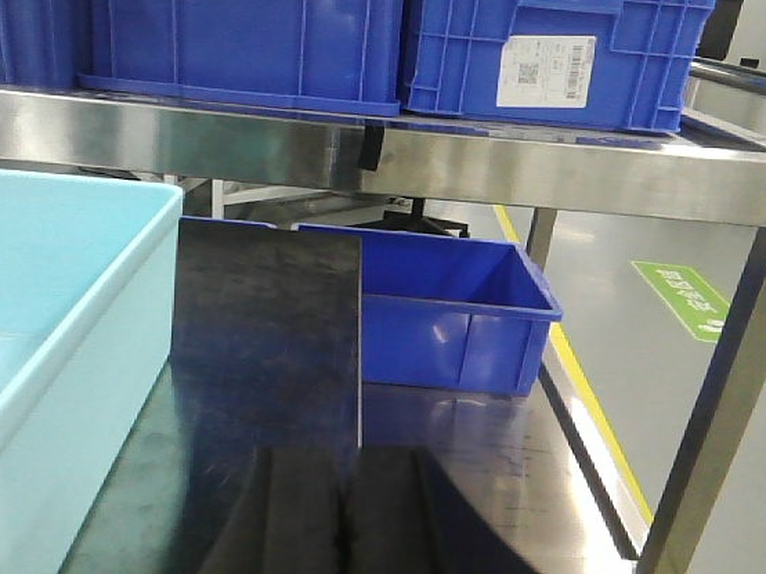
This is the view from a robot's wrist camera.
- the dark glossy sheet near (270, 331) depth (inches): 17.6
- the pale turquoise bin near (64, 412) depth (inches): 9.3
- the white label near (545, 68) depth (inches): 28.4
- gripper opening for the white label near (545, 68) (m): 0.095
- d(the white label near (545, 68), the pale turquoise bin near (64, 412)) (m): 0.644
